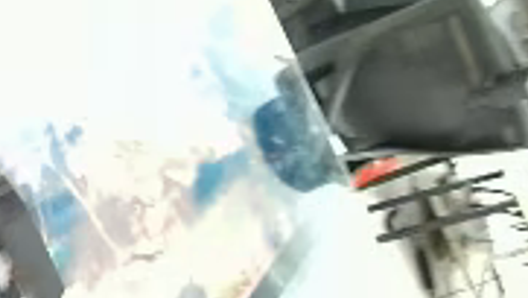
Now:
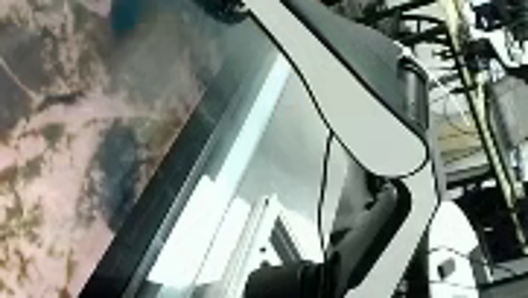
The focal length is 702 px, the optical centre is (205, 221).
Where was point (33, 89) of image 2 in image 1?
[120, 248]
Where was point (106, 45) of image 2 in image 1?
[187, 211]
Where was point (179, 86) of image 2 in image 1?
[251, 250]
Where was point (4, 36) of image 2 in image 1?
[99, 202]
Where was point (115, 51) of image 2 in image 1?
[195, 217]
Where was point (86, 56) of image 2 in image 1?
[168, 221]
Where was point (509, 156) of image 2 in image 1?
out of view
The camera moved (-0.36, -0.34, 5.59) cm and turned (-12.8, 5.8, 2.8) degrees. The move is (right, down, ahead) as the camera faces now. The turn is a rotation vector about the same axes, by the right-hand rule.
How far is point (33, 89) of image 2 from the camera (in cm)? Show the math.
Match in image 1: (120, 248)
Lens distortion: small
Corrected for the turn = (120, 248) rotated by (12.8, -5.8, -2.8) degrees = (42, 95)
Shift in x = 42 − 33 = 9 px, too small to triangulate
Depth ≈ 67.7 cm
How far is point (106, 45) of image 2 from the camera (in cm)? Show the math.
Match in image 1: (187, 211)
Lens distortion: small
Corrected for the turn = (187, 211) rotated by (12.8, -5.8, -2.8) degrees = (109, 53)
Shift in y = 53 − 45 = 8 px, too small to triangulate
Depth ≈ 79.1 cm
